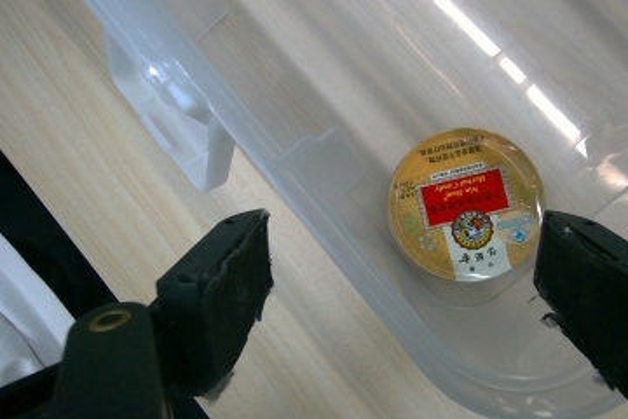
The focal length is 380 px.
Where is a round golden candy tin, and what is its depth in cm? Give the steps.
Location: (466, 205)
Edge pixels: (389, 205), (543, 205)
Size in the image = 543 - 389 = 154 px
Real size ≈ 6.7 cm
Distance from the camera = focal length · real size / size in the image = 380 · 6.7 / 154 = 16.5 cm
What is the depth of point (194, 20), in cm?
21.2
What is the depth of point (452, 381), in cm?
18.9
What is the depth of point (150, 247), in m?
0.21
